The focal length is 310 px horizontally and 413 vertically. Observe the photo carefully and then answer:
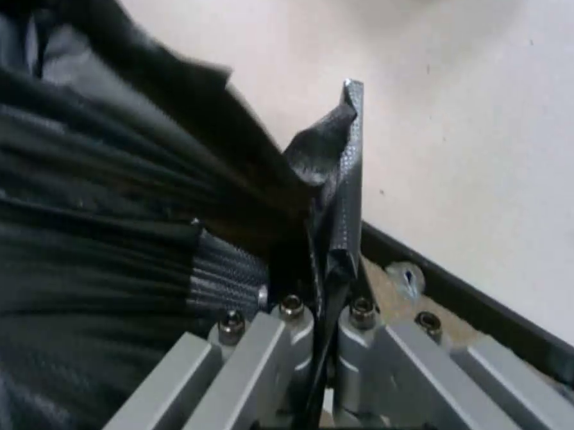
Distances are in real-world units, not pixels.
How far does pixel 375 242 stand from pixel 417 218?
8.4cm

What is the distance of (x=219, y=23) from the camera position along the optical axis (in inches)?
16.44

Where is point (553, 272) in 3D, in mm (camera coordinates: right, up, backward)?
(320, -52, -366)

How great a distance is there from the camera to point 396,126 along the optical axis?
1.215 feet

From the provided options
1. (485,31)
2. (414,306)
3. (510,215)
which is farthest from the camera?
(414,306)

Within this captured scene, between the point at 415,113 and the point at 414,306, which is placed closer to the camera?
the point at 415,113

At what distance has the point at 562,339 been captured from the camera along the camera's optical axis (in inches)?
16.21

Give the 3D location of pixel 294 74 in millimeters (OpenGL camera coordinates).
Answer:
(10, 137, -404)

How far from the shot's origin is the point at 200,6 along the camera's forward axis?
0.416 metres

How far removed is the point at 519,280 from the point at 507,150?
0.158 m

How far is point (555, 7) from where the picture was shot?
0.784 ft

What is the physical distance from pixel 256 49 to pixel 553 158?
1.132ft

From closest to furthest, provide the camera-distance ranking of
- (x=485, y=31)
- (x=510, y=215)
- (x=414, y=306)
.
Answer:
(x=485, y=31)
(x=510, y=215)
(x=414, y=306)

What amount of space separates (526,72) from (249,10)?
0.978ft

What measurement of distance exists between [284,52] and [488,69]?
225 millimetres

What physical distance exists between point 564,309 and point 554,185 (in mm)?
155

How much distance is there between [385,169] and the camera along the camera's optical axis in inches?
16.38

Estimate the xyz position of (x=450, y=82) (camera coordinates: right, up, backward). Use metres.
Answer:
(0.165, 0.100, -0.310)

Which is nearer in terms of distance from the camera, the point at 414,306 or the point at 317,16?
the point at 317,16

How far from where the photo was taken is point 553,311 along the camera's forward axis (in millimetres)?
397

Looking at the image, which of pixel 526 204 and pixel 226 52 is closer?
pixel 526 204

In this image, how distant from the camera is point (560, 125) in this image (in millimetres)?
280

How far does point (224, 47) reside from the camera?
438 millimetres
